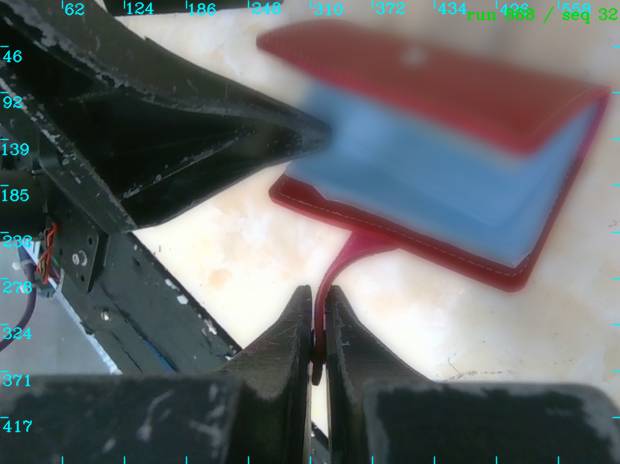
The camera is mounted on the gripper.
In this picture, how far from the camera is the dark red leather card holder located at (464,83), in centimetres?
11.9 cm

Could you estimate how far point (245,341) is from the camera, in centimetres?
27.5 cm

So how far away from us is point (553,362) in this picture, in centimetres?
16.4 cm

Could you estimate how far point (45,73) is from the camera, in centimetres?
10.1 cm

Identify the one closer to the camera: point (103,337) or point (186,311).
point (186,311)

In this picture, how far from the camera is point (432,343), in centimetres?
19.6 cm

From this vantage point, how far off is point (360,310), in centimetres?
21.8 cm

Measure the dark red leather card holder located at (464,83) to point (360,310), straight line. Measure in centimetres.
13.1 cm

